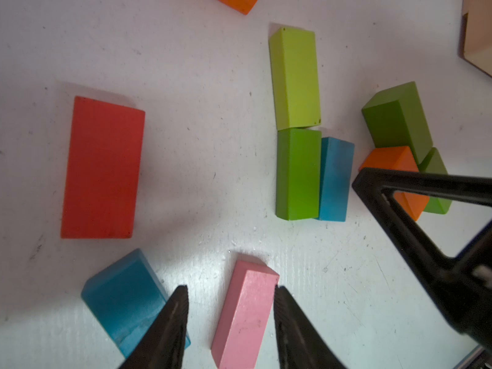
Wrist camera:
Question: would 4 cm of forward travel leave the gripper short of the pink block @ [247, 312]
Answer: Nope.

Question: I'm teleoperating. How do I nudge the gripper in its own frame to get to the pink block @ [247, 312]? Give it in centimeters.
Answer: right 1.2, down 4.4 and forward 2.1

